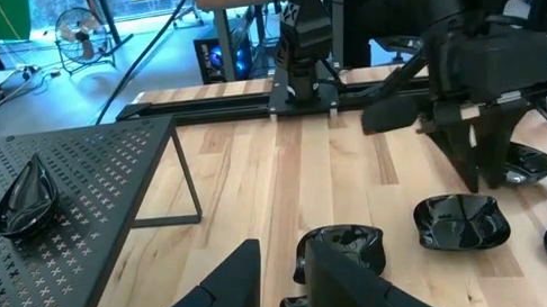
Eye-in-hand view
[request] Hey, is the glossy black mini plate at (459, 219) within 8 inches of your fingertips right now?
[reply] no
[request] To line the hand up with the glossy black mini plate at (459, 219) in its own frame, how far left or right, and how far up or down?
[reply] right: 8.4 inches and down: 4.0 inches
